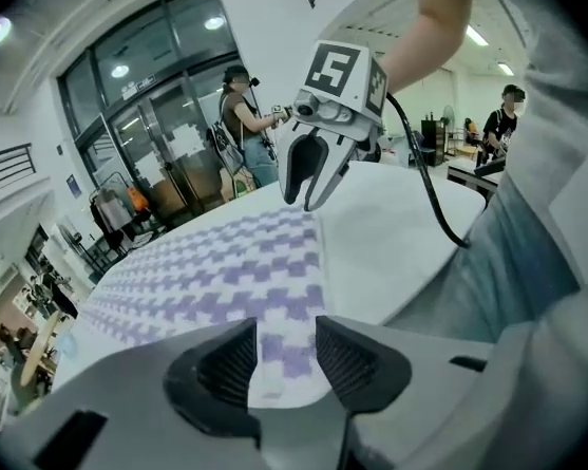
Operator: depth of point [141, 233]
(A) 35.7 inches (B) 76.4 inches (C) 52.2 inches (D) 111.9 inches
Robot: D
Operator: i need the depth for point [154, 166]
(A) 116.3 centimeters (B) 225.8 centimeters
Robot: B
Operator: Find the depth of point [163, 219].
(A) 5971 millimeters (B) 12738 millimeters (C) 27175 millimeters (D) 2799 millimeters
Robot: D
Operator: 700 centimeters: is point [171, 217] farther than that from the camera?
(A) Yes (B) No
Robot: B
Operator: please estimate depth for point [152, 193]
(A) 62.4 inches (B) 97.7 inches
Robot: B
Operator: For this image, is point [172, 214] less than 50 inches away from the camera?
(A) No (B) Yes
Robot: A
